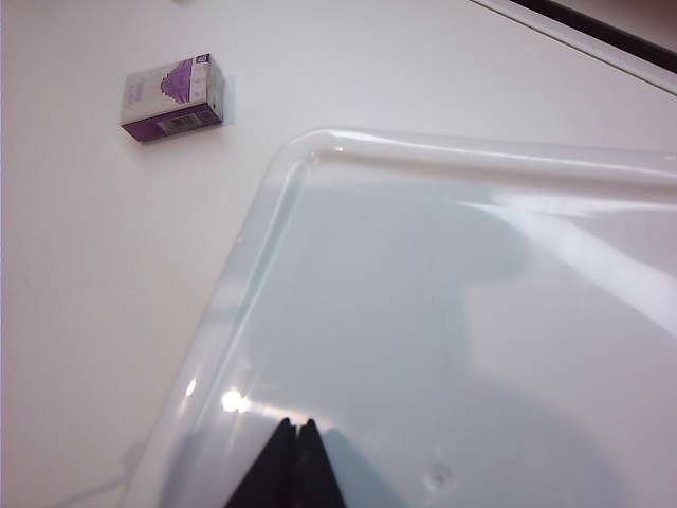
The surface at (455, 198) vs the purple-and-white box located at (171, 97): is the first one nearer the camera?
Yes
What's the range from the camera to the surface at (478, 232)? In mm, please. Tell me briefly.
The surface at (478, 232) has a depth from the camera of 284 mm.
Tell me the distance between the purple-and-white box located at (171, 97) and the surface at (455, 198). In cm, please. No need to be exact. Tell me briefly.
The distance from the purple-and-white box located at (171, 97) to the surface at (455, 198) is 23 cm.
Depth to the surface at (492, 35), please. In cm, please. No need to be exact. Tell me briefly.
The z-distance from the camera to the surface at (492, 35) is 35 cm.
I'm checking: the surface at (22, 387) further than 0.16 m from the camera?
Yes
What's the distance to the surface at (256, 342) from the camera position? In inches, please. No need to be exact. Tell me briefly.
The distance from the camera to the surface at (256, 342) is 11 in.
